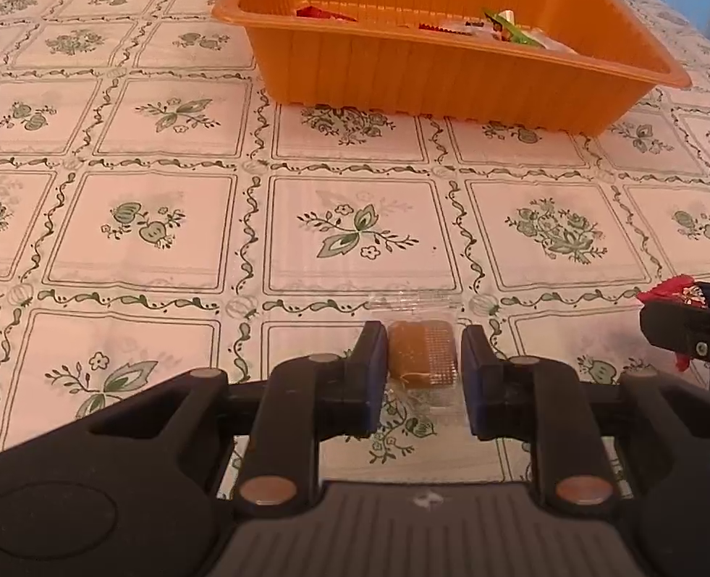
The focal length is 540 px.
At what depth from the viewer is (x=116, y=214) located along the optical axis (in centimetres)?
24.0

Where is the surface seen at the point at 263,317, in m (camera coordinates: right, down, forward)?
(-0.037, 0.012, 0.216)

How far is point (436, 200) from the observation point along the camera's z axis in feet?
0.88

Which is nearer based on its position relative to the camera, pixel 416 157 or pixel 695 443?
pixel 695 443

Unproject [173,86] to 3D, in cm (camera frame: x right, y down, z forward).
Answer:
(-11.7, -12.1, 30.9)

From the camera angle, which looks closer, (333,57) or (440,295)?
(440,295)

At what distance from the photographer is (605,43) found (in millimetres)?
329

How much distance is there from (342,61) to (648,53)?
196 millimetres

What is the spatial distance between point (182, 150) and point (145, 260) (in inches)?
3.03

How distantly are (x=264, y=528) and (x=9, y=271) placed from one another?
0.21 m

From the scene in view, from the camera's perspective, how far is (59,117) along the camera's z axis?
0.924 feet

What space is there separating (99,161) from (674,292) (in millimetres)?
283

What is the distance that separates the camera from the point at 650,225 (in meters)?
0.27

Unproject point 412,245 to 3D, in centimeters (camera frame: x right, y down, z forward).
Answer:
(2.6, -2.0, 24.7)

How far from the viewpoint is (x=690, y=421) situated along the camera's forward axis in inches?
2.99

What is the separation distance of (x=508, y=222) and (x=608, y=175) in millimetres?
87

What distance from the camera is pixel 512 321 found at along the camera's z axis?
8.83 inches

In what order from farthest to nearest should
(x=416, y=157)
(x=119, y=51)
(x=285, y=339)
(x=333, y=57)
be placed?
(x=119, y=51) > (x=416, y=157) > (x=333, y=57) > (x=285, y=339)

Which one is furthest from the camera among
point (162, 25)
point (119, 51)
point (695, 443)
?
point (162, 25)

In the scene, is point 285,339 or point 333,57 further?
point 333,57

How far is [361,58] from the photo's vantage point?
0.867 ft

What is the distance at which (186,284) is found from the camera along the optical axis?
8.74 inches

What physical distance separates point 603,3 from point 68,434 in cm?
41.8
